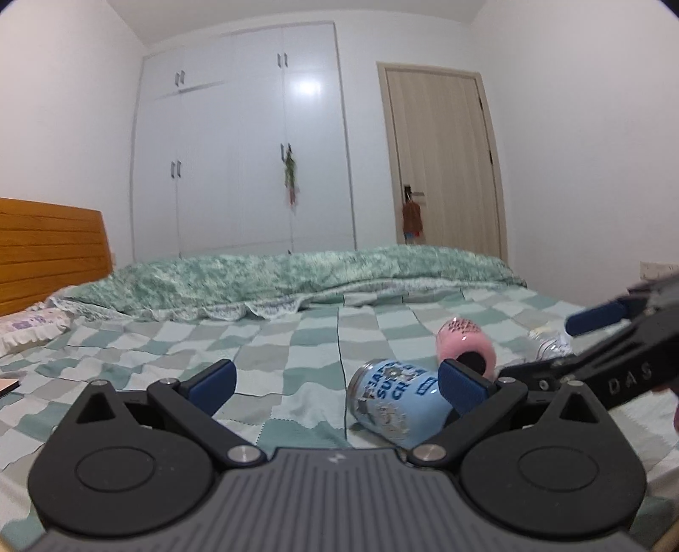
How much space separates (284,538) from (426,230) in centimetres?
236.1

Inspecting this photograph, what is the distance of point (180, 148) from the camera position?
209.5cm

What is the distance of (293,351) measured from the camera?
61.5 cm

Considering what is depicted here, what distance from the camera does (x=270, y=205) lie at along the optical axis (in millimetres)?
2184

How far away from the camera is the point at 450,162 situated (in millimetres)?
2222

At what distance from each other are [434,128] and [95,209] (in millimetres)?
2561

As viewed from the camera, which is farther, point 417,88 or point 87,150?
point 417,88

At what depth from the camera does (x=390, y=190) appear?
7.286 feet

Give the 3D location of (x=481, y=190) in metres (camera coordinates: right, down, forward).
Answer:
(1.123, -0.730, 2.258)

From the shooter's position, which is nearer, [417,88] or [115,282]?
[115,282]

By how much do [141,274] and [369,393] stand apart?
1.170 meters

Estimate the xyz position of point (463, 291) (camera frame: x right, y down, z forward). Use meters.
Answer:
(0.405, 0.028, 0.984)

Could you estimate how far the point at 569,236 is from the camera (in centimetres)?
161.3

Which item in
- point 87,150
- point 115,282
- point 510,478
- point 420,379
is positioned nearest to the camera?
point 510,478

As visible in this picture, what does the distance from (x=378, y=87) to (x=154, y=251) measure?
2166 millimetres

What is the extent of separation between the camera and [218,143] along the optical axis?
6.923ft

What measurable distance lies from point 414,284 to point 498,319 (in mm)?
362

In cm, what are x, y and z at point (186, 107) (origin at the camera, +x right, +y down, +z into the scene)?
(-123.3, -141.8, 205.6)

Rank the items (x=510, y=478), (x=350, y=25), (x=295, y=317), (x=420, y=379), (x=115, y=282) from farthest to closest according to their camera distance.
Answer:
(x=350, y=25) > (x=115, y=282) > (x=295, y=317) > (x=420, y=379) > (x=510, y=478)

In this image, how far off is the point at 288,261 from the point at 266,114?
1.564 meters

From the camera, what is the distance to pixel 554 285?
1.811 m

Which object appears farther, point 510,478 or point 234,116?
point 234,116

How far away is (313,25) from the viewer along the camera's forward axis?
2.035m
